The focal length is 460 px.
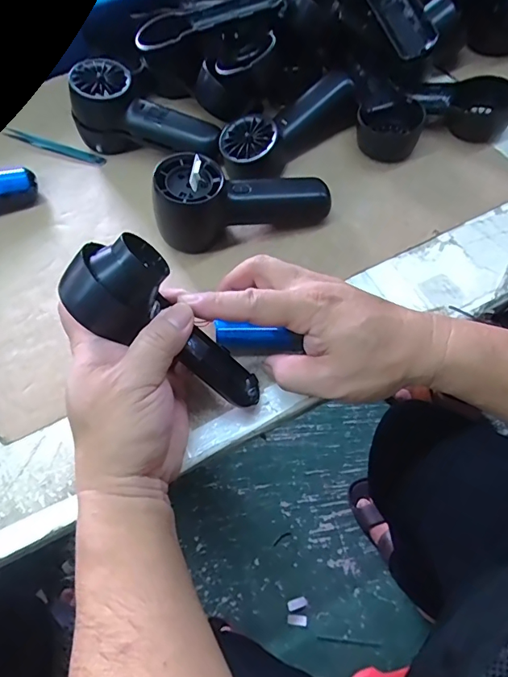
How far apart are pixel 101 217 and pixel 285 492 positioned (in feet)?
2.493

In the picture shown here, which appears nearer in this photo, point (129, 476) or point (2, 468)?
point (129, 476)

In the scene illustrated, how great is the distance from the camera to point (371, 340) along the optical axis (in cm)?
28.7

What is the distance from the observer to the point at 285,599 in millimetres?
907

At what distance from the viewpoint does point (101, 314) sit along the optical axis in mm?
280

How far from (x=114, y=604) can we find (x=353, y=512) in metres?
0.822

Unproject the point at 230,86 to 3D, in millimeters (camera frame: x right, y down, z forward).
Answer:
(-22, -238, 434)

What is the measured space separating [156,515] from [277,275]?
0.566ft

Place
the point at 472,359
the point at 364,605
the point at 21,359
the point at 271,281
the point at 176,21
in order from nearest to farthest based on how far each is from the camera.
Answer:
1. the point at 472,359
2. the point at 271,281
3. the point at 21,359
4. the point at 176,21
5. the point at 364,605

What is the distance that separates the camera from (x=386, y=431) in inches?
20.39

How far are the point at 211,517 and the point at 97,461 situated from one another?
0.797 meters

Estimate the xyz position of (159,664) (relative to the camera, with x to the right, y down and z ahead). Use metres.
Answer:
(-0.044, 0.152, 0.215)

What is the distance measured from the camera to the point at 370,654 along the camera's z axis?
2.784ft

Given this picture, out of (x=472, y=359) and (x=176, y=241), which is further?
(x=176, y=241)

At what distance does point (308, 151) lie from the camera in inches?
18.39

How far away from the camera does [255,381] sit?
13.55 inches

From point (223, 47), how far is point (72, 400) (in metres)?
0.409

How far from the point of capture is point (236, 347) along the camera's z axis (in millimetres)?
357

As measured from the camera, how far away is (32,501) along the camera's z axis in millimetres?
313

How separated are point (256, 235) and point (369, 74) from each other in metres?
0.226

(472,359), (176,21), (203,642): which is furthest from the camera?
(176,21)

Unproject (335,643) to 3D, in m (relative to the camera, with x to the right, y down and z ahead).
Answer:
(0.152, 0.572, 0.861)

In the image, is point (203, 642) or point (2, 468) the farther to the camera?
point (2, 468)
